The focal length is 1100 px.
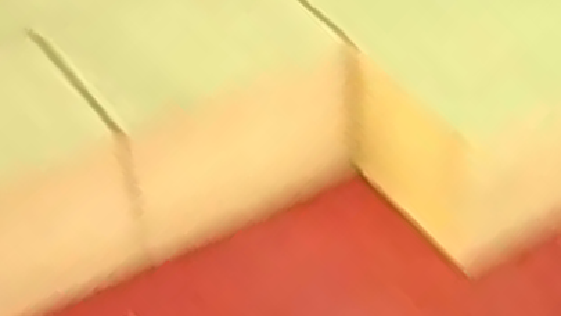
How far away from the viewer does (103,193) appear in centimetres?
64.8

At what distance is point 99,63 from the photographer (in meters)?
0.710

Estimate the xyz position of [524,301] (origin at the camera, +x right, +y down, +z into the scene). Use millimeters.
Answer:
(149, 88, 675)

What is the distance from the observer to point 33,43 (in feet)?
2.310

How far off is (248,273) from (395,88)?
0.494ft

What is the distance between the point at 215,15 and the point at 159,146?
0.103 meters

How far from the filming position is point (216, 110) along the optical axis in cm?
71.1

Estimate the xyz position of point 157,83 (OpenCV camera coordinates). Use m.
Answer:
(-0.079, -0.048, 0.713)

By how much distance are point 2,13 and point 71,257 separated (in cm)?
17.0

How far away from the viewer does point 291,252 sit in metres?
0.686

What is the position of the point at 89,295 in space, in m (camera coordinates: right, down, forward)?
(-0.116, 0.083, 0.683)

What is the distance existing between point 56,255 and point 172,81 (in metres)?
0.136

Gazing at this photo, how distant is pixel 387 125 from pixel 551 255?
13.4cm

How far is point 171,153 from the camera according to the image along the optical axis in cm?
70.4

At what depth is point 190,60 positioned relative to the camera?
723 mm

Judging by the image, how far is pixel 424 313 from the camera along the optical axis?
657 mm

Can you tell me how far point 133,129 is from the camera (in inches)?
27.35
